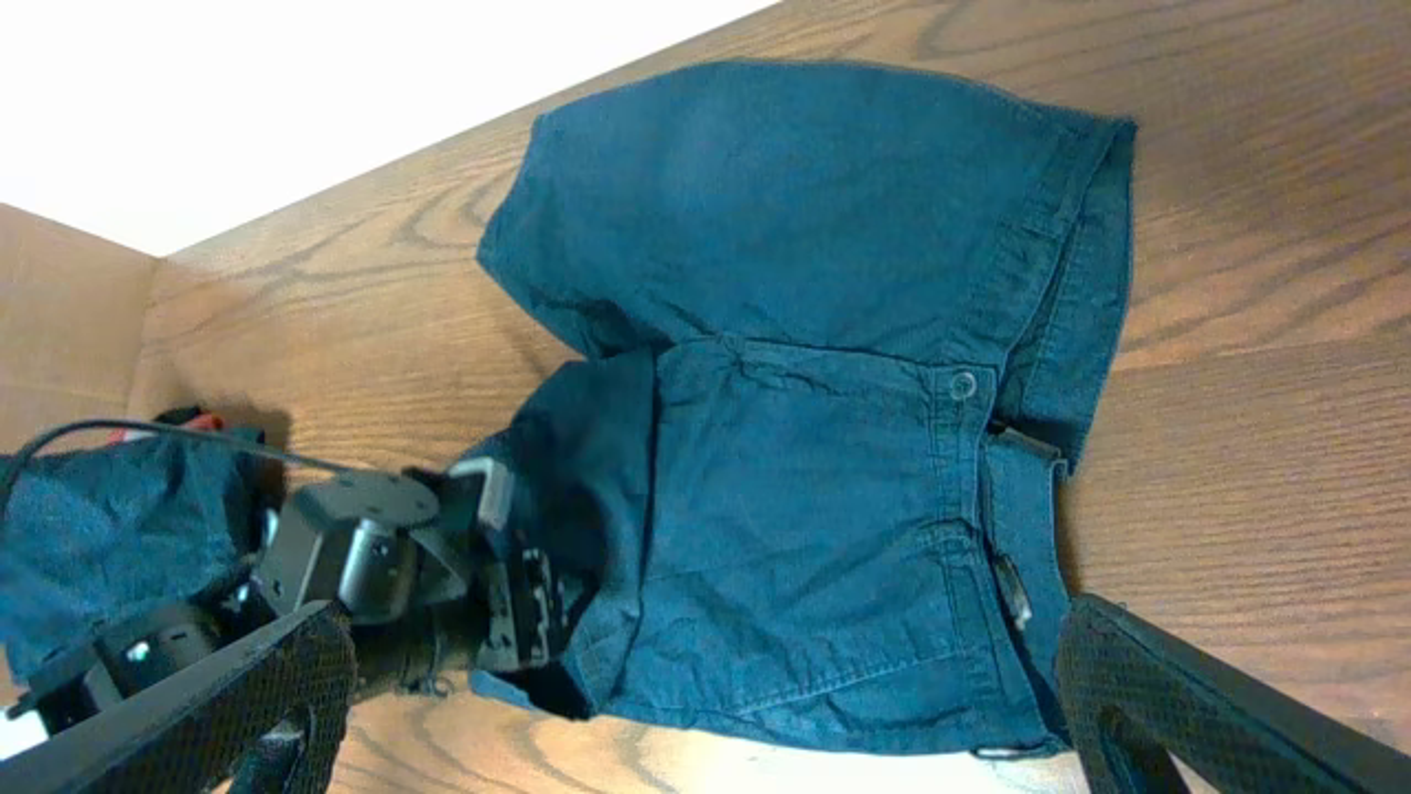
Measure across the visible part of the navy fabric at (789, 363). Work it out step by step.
Real span ≈ 48.1 cm
Endpoints: (739, 735), (831, 64)
Span in pixels = √((831 − 739)² + (735 − 64)²) = 677 px
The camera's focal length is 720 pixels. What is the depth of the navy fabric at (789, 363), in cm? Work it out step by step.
Depth = focal length × real span ÷ span in pixels = 720 × 48.1 ÷ 677 = 51.2 cm
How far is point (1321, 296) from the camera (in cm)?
37.5
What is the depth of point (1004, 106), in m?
0.469
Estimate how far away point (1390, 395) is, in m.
0.353
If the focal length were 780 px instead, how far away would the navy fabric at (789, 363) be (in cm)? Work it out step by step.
Depth = focal length × real span ÷ span in pixels = 780 × 48.1 ÷ 677 = 55.4 cm
